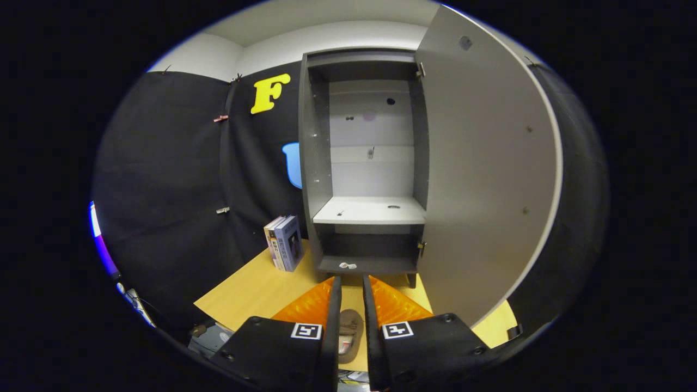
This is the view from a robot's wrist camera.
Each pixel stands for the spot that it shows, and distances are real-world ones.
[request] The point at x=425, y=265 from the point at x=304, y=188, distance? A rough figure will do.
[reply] about 416 millimetres
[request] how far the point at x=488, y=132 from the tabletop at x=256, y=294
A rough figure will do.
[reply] about 838 millimetres
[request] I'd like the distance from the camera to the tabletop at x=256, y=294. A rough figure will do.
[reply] about 522 millimetres
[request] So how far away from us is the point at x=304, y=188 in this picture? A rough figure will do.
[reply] about 469 millimetres
